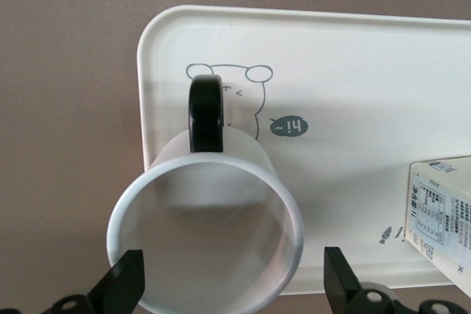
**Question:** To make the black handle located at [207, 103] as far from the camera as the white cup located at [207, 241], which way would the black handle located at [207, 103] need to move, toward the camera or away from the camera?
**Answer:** Away from the camera.

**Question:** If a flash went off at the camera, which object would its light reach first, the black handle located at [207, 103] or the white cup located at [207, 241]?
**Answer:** The black handle.

